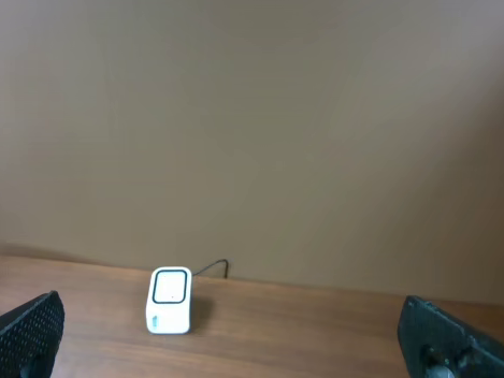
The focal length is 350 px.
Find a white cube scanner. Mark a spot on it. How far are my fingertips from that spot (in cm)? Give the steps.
Where the fingertips would meet: at (230, 311), depth ≈ 9.5 cm
White cube scanner: at (168, 302), depth ≈ 72.6 cm
Ahead = object depth - fingertip depth = 72.6 - 9.5 = 63.1 cm
Right of the fingertips ≈ -13.1 cm
Down from the fingertips ≈ 21.3 cm
Straight-line distance = sqrt(ahead^2 + right^2 + down^2) = sqrt(63.1^2 + (-13.1)^2 + 21.3^2) = 67.9 cm
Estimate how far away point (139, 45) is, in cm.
67.7
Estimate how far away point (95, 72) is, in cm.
71.6
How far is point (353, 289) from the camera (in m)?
0.84
